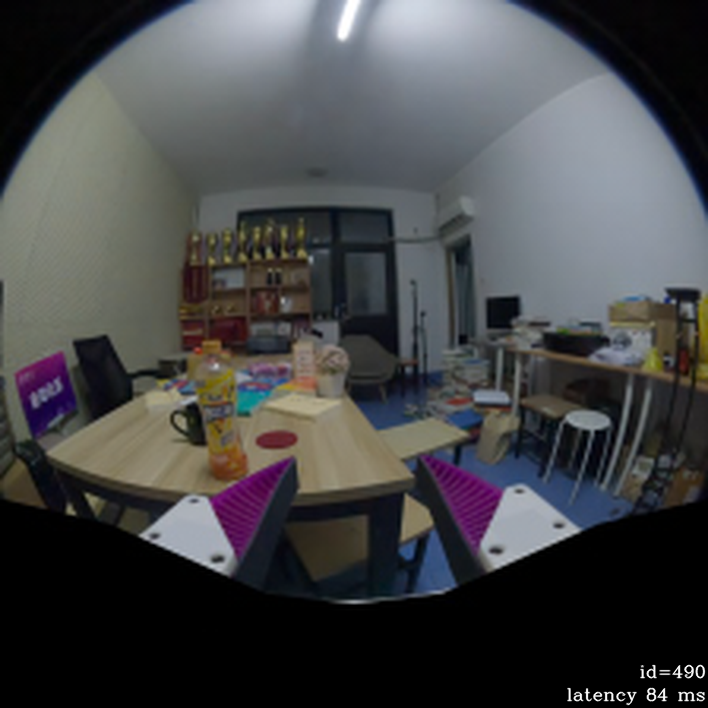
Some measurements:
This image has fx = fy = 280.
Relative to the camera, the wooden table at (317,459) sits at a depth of forty-eight centimetres.
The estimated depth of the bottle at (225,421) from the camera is thirty-seven centimetres.
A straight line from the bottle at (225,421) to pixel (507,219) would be three hundred six centimetres long.
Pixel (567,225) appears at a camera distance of one hundred fifty centimetres.
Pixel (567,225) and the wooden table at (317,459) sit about two hundred thirty-six centimetres from each other.
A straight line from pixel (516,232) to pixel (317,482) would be two hundred eighty-five centimetres long.
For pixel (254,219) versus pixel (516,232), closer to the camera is pixel (516,232).
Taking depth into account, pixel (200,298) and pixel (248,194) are one hundred seventy-seven centimetres apart.
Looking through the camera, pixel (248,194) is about three hundred fifty-three centimetres away.
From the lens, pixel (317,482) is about forty centimetres away.
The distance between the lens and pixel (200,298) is three hundred thirty-eight centimetres.
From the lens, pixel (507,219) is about two hundred thirty-three centimetres away.
